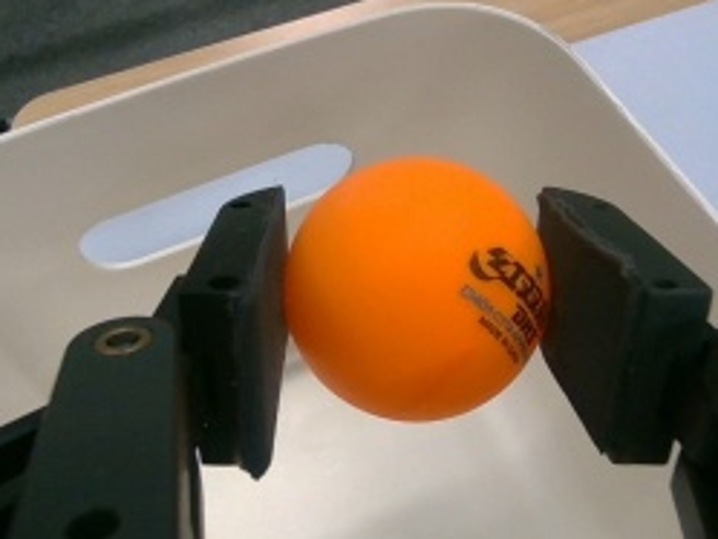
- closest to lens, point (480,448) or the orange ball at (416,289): orange ball at (416,289)
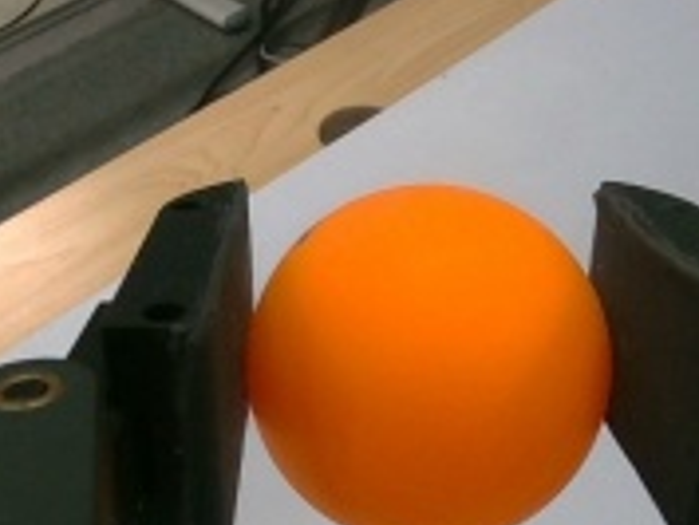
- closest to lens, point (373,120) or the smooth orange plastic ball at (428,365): smooth orange plastic ball at (428,365)
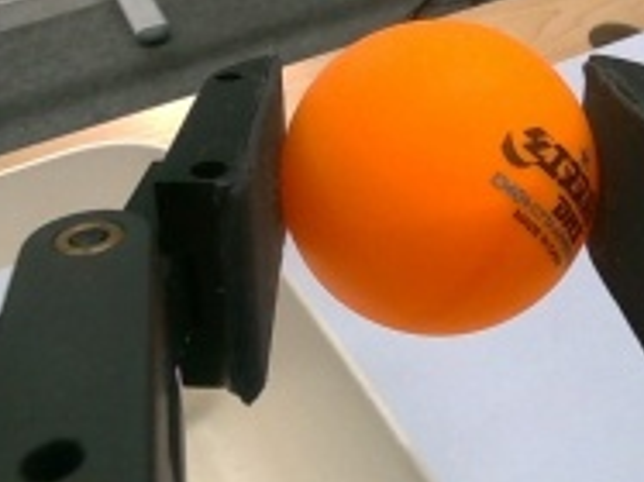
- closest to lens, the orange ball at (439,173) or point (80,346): point (80,346)
